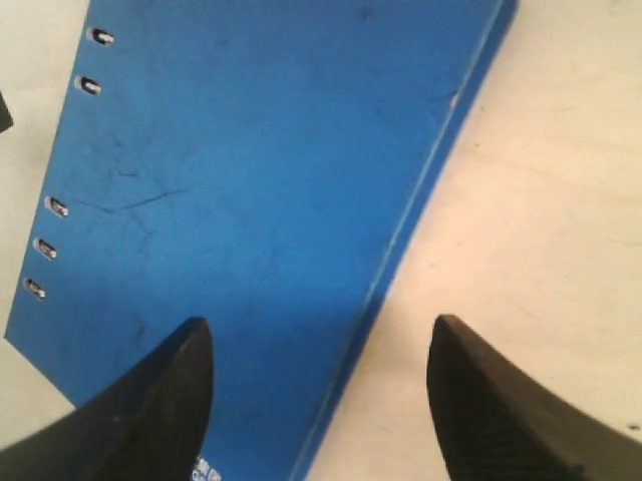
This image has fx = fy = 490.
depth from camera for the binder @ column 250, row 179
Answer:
6.1 in
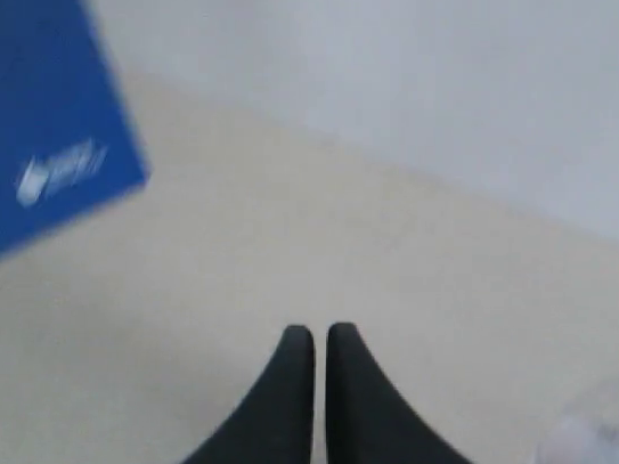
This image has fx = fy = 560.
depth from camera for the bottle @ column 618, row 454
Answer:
10.9 in
